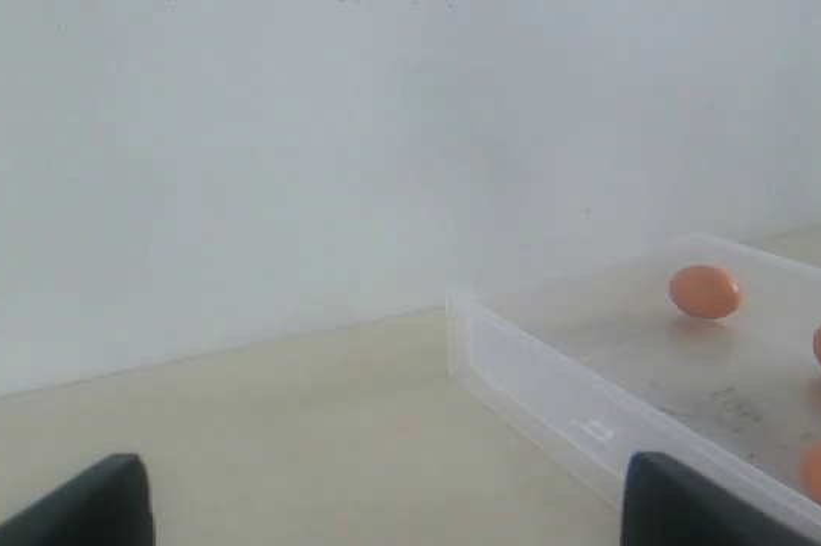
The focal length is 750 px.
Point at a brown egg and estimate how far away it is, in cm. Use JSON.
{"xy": [704, 290], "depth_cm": 58.4}
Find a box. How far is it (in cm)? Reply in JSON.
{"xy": [540, 366], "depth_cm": 46.9}
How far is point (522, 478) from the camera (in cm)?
46.5
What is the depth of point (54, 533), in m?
0.092
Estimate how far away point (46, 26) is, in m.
0.521
